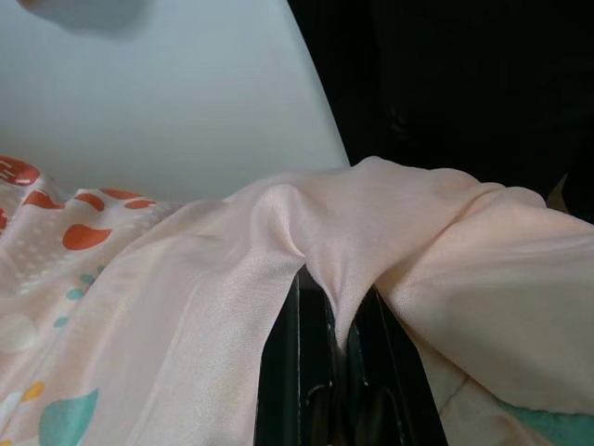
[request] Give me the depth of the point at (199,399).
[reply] About 3.8 inches from the camera.
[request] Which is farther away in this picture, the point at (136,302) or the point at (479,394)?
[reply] The point at (136,302) is the more distant one.
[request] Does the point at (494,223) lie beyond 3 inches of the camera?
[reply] yes
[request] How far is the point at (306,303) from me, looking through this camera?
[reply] 3.2 inches from the camera.
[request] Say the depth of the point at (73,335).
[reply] I'd estimate 5.6 inches.
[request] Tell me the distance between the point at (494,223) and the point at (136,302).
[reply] They're about 5.1 inches apart.
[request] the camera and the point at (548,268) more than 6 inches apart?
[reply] no
